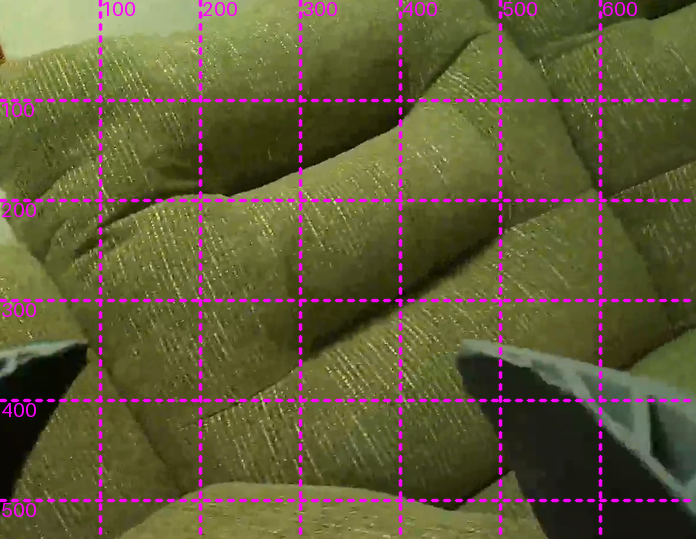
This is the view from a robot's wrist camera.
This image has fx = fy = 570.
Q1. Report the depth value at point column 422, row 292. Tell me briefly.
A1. About 688 millimetres.

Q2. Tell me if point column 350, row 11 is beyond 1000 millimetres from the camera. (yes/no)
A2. no

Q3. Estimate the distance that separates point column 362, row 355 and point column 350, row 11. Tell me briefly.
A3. It comes to 454 millimetres.

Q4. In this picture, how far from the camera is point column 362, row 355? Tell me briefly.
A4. Close to 633 millimetres.

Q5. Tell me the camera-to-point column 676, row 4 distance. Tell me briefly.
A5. Around 782 millimetres.

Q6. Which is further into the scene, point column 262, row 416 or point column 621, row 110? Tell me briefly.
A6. Point column 621, row 110 is further.

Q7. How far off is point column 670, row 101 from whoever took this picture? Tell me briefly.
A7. Around 735 millimetres.

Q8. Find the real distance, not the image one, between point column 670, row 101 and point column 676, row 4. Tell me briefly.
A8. Straight line: 179 millimetres.

